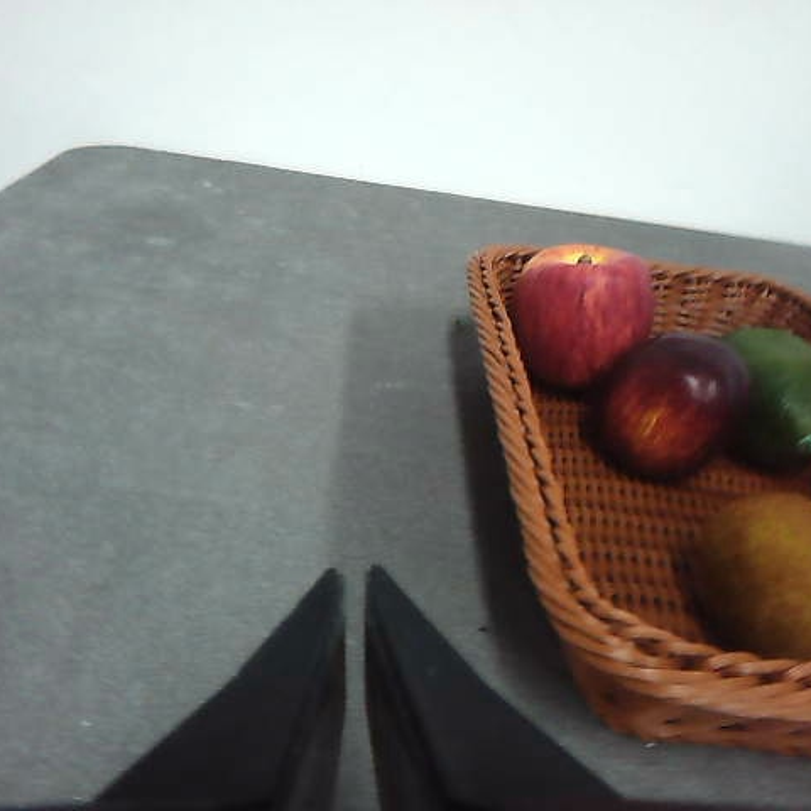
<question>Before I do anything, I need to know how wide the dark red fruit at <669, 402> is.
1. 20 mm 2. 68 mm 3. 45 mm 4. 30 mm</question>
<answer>2. 68 mm</answer>
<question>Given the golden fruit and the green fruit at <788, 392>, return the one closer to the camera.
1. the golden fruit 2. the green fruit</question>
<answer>1. the golden fruit</answer>
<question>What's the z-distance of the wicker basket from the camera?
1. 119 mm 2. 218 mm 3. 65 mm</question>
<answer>2. 218 mm</answer>
